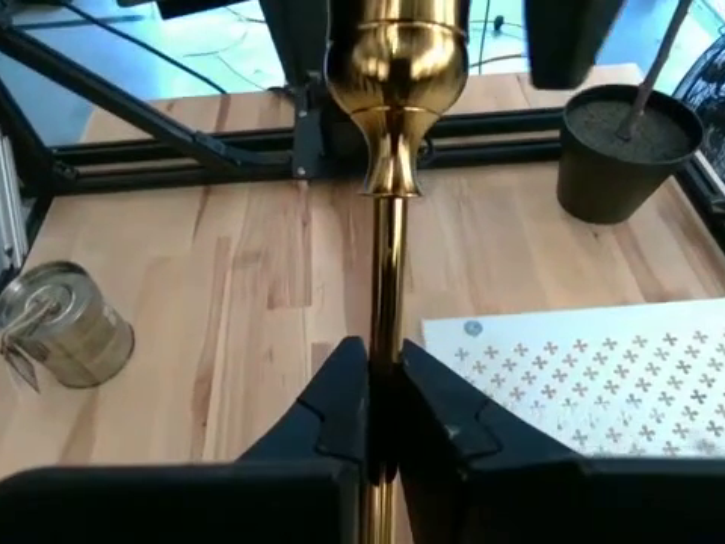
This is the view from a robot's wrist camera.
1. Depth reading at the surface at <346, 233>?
53.0 cm
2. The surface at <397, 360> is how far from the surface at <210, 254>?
46.0 cm
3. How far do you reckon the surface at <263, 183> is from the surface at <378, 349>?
52.0 cm
